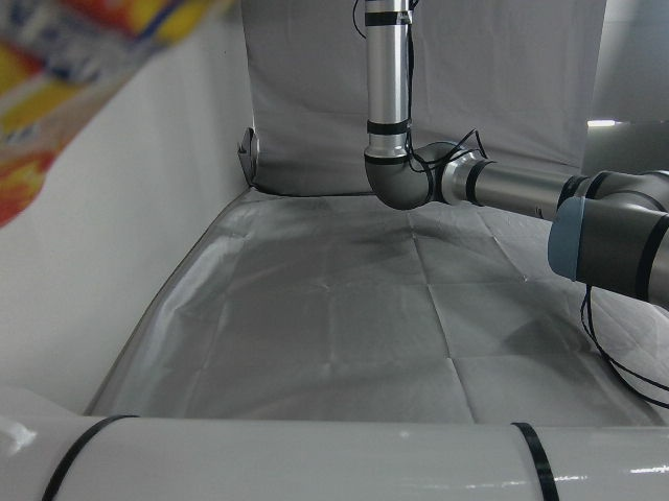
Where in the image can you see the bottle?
[73,73]

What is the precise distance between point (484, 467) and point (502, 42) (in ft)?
3.956

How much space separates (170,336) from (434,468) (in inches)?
21.71

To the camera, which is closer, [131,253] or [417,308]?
[131,253]

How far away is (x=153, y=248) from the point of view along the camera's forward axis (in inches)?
30.66

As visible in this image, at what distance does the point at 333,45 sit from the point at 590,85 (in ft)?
2.210

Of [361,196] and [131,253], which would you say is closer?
[131,253]

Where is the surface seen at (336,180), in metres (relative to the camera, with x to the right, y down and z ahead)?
(0.000, -0.196, 1.351)

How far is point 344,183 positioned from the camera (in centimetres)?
134.9

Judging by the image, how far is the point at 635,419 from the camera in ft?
1.920

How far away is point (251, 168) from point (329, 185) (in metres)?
0.220

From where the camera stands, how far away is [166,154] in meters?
0.831

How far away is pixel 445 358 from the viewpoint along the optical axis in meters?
0.693

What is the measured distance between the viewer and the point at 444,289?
0.863 meters

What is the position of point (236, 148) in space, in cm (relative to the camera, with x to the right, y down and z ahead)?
(-25.0, -25.5, 121.6)

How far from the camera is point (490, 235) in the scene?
106.2 cm

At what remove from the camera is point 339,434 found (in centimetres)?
28.9

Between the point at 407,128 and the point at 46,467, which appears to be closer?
the point at 46,467
